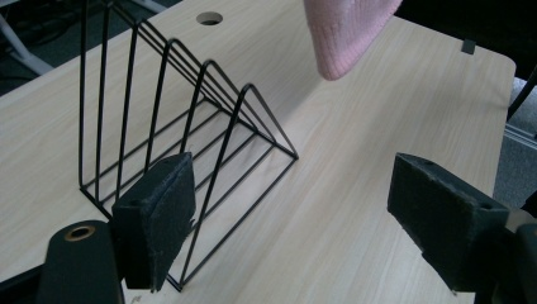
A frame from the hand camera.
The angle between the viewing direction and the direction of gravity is 35°.
